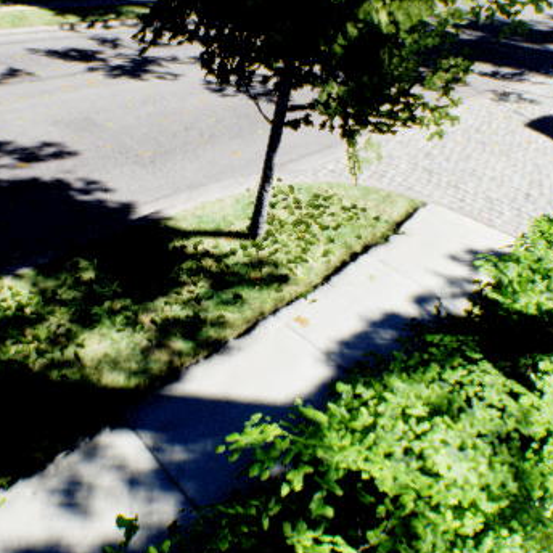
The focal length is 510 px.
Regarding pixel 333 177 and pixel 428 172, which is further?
pixel 428 172

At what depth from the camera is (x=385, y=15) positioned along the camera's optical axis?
4235 mm

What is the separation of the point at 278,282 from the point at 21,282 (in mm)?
2592

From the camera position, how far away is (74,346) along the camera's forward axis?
435 cm

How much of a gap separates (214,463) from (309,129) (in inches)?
271

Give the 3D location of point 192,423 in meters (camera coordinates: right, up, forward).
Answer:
(-0.66, -1.08, 4.04)

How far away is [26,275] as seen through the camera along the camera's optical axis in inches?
193

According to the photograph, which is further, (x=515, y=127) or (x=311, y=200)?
(x=515, y=127)

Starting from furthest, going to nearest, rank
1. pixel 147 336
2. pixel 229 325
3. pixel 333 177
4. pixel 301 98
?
pixel 301 98, pixel 333 177, pixel 229 325, pixel 147 336

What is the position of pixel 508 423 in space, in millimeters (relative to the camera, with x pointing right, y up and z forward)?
(1298, -804, 3281)

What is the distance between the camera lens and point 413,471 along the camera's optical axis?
255 centimetres

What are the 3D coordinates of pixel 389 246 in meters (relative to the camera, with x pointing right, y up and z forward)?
(1.34, 0.40, 6.46)

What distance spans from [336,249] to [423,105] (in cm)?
243

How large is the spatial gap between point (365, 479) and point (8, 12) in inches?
601

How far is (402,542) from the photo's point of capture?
269 cm

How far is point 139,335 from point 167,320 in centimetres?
28

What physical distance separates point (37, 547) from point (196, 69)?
10.3 metres

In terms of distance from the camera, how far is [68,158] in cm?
707

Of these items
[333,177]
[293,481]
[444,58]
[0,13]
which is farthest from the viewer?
[0,13]

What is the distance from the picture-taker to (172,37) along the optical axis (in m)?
3.85

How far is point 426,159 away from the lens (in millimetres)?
8931

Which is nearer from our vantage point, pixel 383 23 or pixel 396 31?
pixel 383 23

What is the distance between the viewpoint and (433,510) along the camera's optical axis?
2727mm
